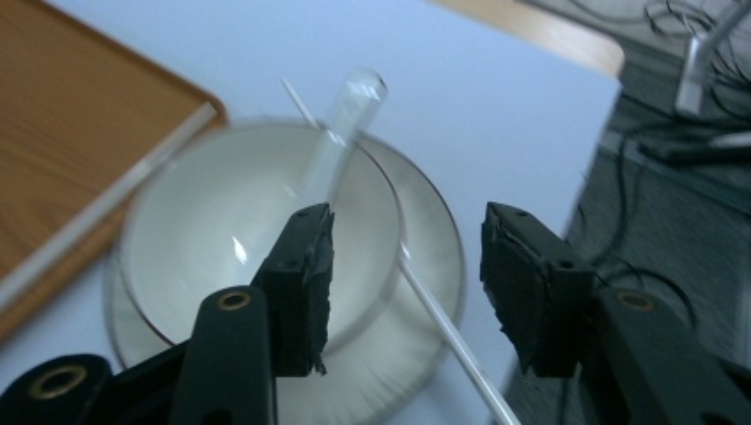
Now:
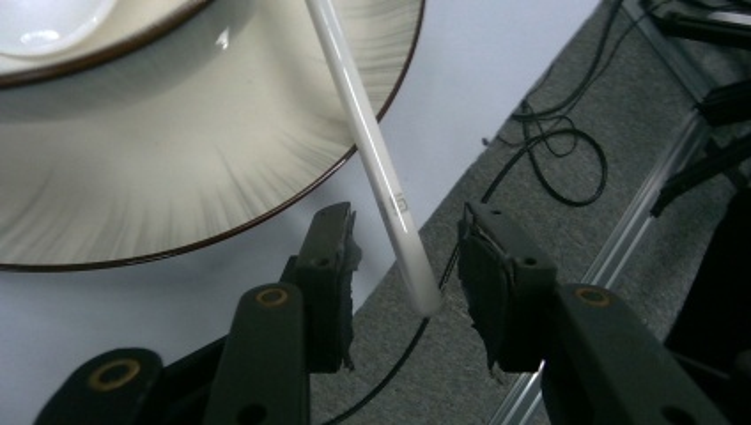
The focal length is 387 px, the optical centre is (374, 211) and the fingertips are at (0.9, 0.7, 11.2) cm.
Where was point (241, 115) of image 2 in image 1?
[376, 340]
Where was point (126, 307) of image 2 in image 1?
out of view
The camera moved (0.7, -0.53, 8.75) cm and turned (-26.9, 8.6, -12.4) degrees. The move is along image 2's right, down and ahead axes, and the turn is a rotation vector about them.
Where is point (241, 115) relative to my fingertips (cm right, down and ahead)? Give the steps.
In image 1: (376, 340)
Lens distortion: small
With the camera's turn undone = (376, 340) rotated by (26.9, -8.6, 12.4) degrees = (310, 146)
Disparity in x = 310 - 241 = 69 px
Pixels from centre = 310 - 374 = -64 px
Depth = (focal length × move right - pixels from centre × move ahead) / disparity = (387 × 0.7 - (-64) × 8.75) / 69 = (270.9 - (-560)) / 69 = 830.9 / 69 = 12.0 cm
Right of the camera = (x - centre x) × depth / focal length = (241 - 374) × 12.0 / 387 = -4.1 cm
Down from the camera = (y - centre y) × depth / focal length = (115 - 211) × 12.0 / 387 = -3.0 cm
Offset = (right, down, depth) - fingertips = (-4.1, -3.0, 12.0) - (0.9, 0.7, 11.2) = (-5.0, -3.7, 0.8) cm
If I closed now, would that point be between the fingertips? no
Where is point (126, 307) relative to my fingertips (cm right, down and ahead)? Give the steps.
In image 1: out of view, so can't triangulate
Depth by eye ≈ 12.0 cm
Right of the camera = (x - centre x) × depth / focal length = (126 - 374) × 12.0 / 387 = -7.7 cm
Down from the camera = (y - centre y) × depth / focal length = (307 - 211) × 12.0 / 387 = 3.0 cm
Offset = (right, down, depth) - fingertips = (-7.7, 3.0, 12.0) - (0.9, 0.7, 11.2) = (-8.6, 2.3, 0.8) cm
If I closed now, would that point be between the fingertips? no
